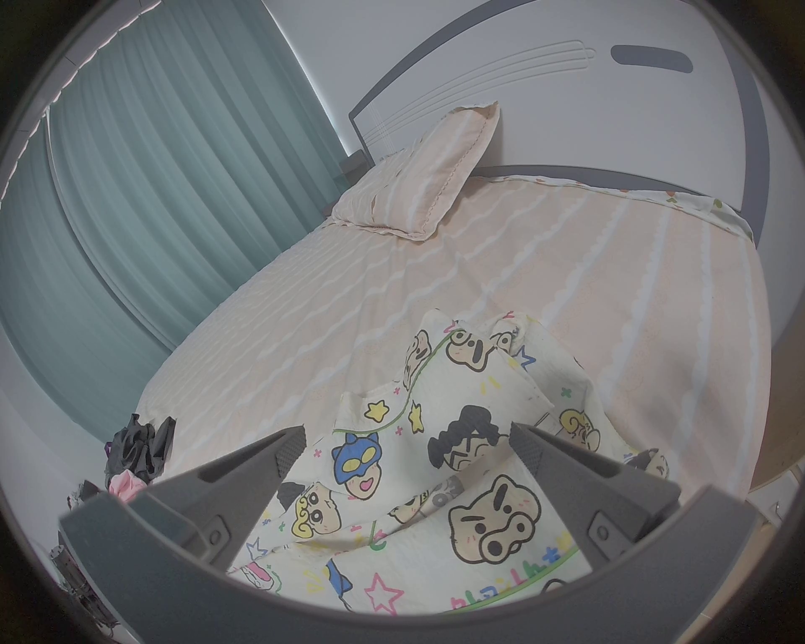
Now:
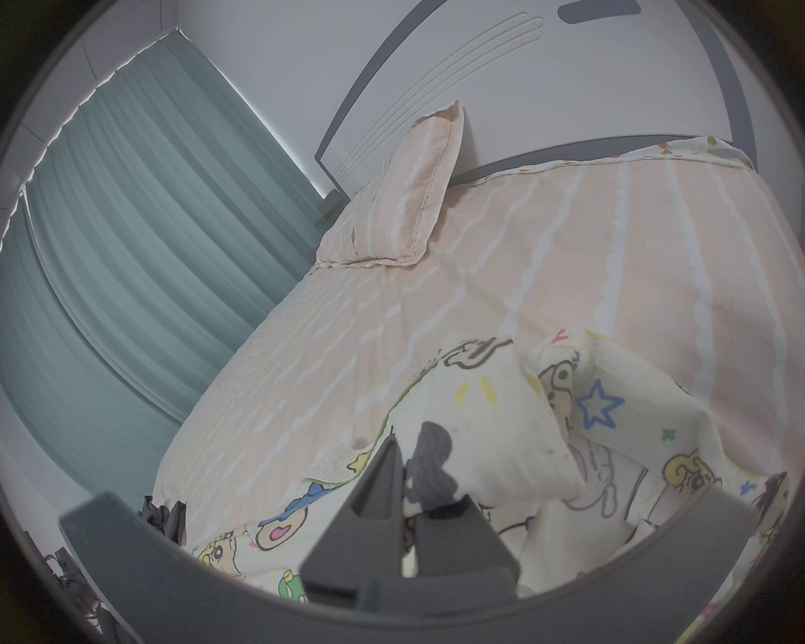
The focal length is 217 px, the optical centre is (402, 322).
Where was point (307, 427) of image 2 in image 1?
[311, 353]
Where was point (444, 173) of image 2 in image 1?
[467, 166]
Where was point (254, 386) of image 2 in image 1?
[259, 320]
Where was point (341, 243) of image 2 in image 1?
[359, 206]
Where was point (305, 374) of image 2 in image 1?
[312, 314]
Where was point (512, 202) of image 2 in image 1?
[517, 208]
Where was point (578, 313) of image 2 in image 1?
[531, 305]
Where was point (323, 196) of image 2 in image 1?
[348, 154]
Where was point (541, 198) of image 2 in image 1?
[542, 211]
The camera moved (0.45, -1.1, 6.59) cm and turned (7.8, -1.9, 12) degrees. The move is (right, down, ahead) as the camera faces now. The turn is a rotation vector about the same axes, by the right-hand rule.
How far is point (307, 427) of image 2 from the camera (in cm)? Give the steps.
Same point in image 1: (311, 353)
Lens distortion: too large to triangulate
Depth: about 21.9 cm
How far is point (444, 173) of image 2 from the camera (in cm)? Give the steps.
Same point in image 1: (467, 166)
Lens distortion: too large to triangulate
Depth: about 39.5 cm
